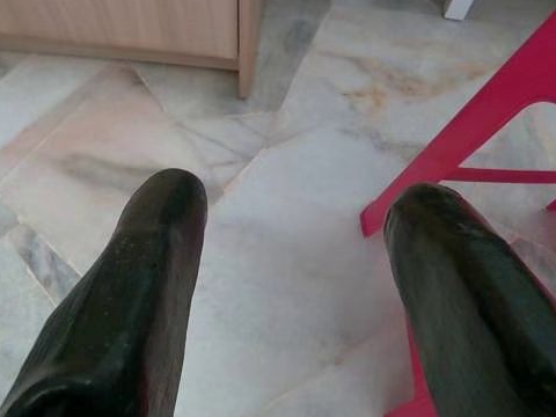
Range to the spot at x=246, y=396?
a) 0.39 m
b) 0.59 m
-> b)
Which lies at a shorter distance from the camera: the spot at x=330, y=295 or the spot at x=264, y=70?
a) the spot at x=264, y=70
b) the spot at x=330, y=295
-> b)
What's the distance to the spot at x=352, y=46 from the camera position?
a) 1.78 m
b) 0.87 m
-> b)
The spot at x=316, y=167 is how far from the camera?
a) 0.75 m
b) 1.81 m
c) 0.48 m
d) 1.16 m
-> a)
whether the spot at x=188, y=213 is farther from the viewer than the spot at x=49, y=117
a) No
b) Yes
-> a)
